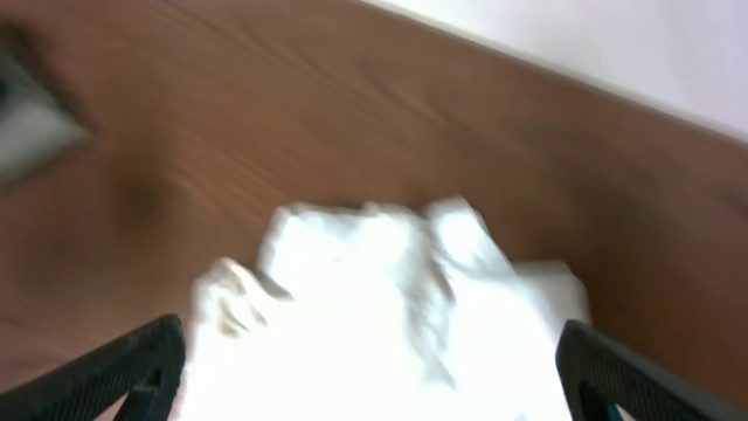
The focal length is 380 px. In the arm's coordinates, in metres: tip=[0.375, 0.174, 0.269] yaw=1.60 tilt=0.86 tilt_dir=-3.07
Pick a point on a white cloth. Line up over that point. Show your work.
White cloth: at (437, 339)
Spot straight below the gripper: (388, 373)
Error right in the image ≈ 0.046 m
Error up in the image ≈ 0.029 m
Image right, in the arm's axes = (cos(yaw), sin(yaw)) = (cos(1.60), sin(1.60)) = (-0.029, 1.000)
Image up, in the arm's axes = (-sin(yaw), cos(yaw)) = (-1.000, -0.029)
Move = error right · image right + error up · image up = 0.046 · (-0.029, 1.000) + 0.029 · (-1.000, -0.029) = (-0.030, 0.045) m
Goal = tip + move = (0.375, 0.174) + (-0.030, 0.045) = (0.345, 0.219) m
Distance to move = √((-0.030)² + 0.045²) = 0.054 m
Lined up before the move (within 0.02 m)? 0.054 ≥ 0.02, so no
